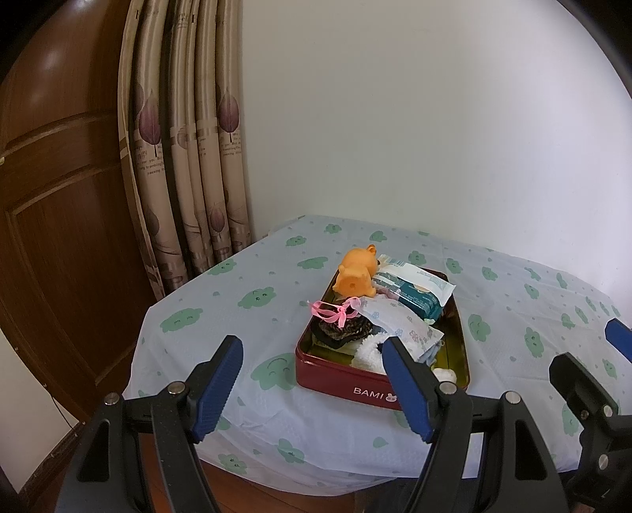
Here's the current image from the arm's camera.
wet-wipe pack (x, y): (415, 292)
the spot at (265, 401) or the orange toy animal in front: The spot at (265, 401)
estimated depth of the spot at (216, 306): 35.1 cm
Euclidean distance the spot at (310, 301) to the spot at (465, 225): 51.1 cm
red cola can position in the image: Not found
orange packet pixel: Orange packet not visible
